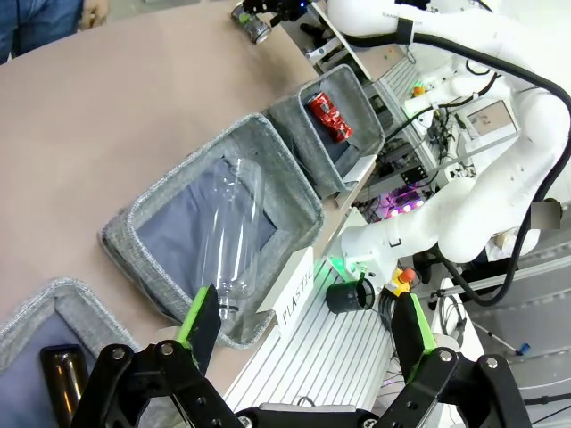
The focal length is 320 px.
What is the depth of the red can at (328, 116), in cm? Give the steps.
Actual size ≈ 12.8 cm
Endpoints: (314, 96), (345, 139)
Apparent size = √((345 - 314)² + (139 - 96)²) = 53 px
Depth = focal length · actual size / apparent size = 320 · 12.8 / 53 = 77.3 cm
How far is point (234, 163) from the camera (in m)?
0.536
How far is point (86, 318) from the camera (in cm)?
29.6
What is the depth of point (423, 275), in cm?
278.0
